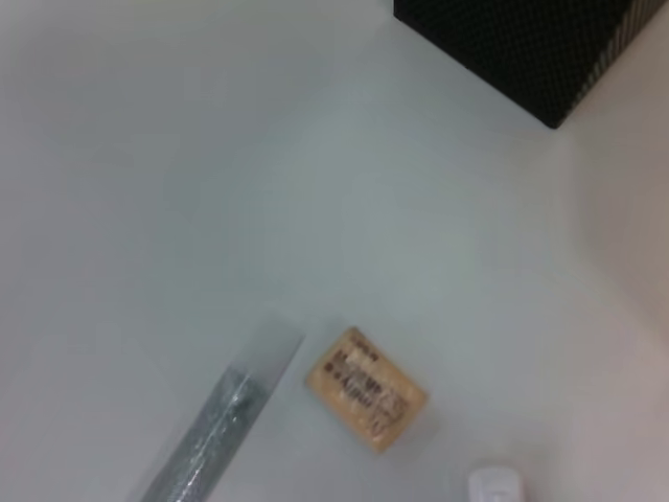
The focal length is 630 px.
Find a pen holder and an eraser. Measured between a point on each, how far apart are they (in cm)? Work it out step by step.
Pen holder: at (524, 42), depth ≈ 18.8 cm
Eraser: at (366, 388), depth ≈ 18.6 cm
Difference in the image plane ≈ 11.2 cm
Depth difference = 18.8 - 18.6 = 0.2 cm
Straight-line distance = sqrt(difference in the image plane^2 + depth difference^2) = sqrt(11.2^2 + 0.2^2) = 11.2 cm
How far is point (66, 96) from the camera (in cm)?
22.7
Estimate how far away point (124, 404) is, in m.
0.20
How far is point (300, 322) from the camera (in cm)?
20.3
